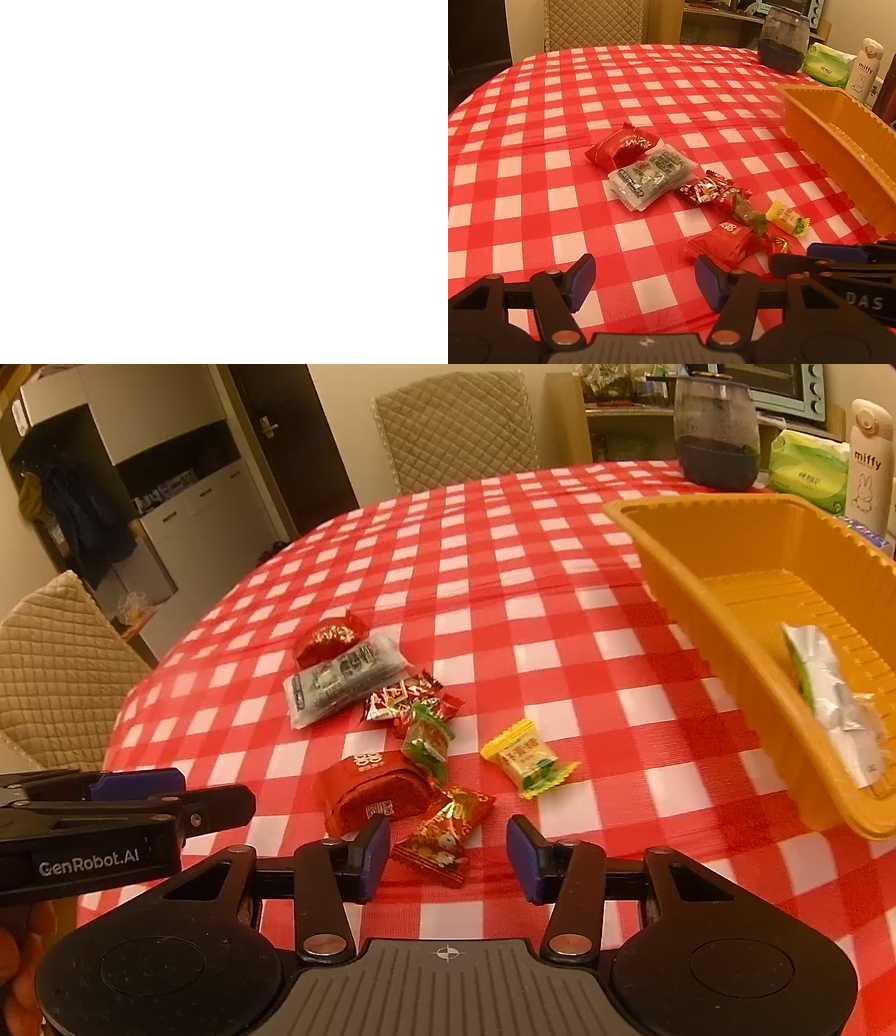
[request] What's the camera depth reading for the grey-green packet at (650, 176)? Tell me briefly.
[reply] Looks like 9.8 inches.
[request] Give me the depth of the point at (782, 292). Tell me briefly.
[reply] I'd say 3.4 inches.
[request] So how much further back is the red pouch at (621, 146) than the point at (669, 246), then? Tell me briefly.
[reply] That's about 1.6 inches.
